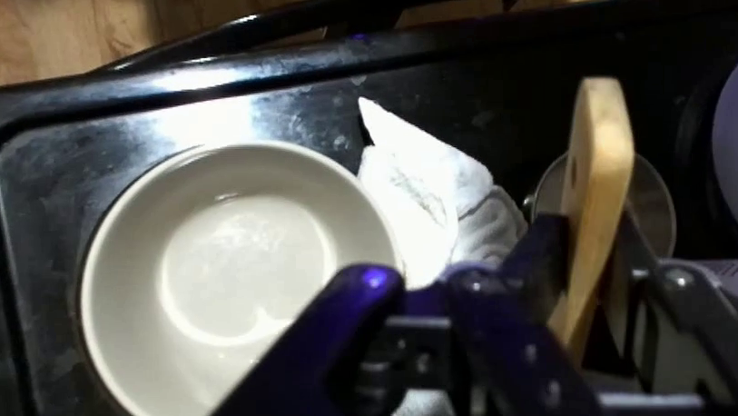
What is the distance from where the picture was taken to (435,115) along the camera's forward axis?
0.475m

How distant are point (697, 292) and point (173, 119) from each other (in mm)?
380

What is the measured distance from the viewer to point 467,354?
0.351 feet

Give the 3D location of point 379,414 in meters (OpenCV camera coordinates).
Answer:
(0.002, 0.031, 0.102)

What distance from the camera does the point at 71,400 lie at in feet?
1.375

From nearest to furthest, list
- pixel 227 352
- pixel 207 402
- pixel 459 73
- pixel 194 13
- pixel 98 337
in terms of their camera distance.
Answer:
pixel 98 337
pixel 207 402
pixel 227 352
pixel 459 73
pixel 194 13

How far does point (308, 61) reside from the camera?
456mm

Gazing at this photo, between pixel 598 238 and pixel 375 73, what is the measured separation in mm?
350

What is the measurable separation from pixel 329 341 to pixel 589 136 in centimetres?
6.8

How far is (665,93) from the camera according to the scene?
20.01 inches

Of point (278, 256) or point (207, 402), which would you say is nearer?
point (207, 402)

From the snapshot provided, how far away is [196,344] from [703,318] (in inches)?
13.79

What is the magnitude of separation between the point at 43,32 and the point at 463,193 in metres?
1.150

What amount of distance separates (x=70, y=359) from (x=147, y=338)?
66mm

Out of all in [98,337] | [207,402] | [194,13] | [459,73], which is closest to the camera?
[98,337]

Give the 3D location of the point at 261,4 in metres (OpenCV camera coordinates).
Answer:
(-0.211, -0.406, 1.347)

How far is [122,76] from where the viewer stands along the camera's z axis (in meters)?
0.435

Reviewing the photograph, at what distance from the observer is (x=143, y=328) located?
0.388 meters

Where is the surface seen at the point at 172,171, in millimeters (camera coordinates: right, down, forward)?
(-100, -19, 357)

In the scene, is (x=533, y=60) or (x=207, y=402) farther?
(x=533, y=60)

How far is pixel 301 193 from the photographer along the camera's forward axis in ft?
1.341

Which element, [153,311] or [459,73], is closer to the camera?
[153,311]

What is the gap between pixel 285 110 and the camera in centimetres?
45.6
